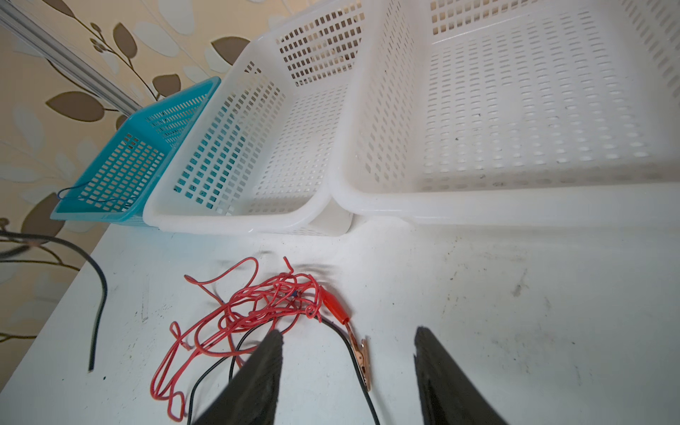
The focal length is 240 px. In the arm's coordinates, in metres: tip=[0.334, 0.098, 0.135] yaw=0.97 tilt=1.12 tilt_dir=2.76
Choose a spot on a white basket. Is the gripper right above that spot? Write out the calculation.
White basket: at (511, 118)
Where the gripper would land: (409, 362)
Gap right in the image ≈ 0.136 m
Gap up in the image ≈ 0.194 m
Image right, in the arm's axes = (cos(yaw), sin(yaw)) = (cos(0.97), sin(0.97)) = (0.565, 0.825)
Image up, in the arm's axes = (-sin(yaw), cos(yaw)) = (-0.825, 0.565)
Move = gap right × image right + gap up × image up = 0.136 × (0.565, 0.825) + 0.194 × (-0.825, 0.565) = (-0.083, 0.222) m
Goal = tip + move = (0.334, 0.098) + (-0.083, 0.222) = (0.251, 0.320) m
Length of the move = √((-0.083)² + 0.222²) = 0.237 m
Lined up (within 0.02 m)? 0.237 ≥ 0.02, so no
